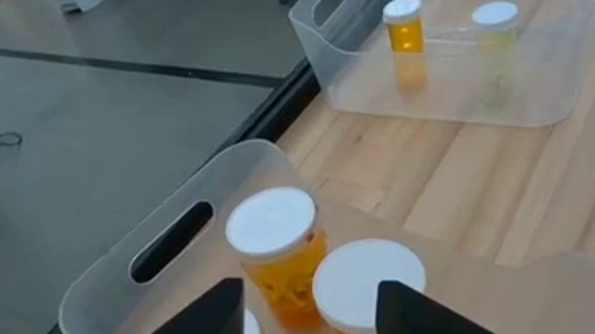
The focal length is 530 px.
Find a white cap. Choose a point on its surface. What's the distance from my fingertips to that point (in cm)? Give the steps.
Where the fingertips would meet: at (320, 310), depth ≈ 11.0 cm
White cap: at (368, 262), depth ≈ 22.8 cm
Ahead = object depth - fingertip depth = 22.8 - 11.0 = 11.8 cm
Right of the fingertips ≈ 3.2 cm
Down from the fingertips ≈ 0.0 cm
Distance = √(ahead² + right² + down²) = √(11.8² + 3.2² + 0.0²) = 12.2 cm
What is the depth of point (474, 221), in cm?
31.4
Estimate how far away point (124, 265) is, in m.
0.287
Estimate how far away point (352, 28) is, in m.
0.460
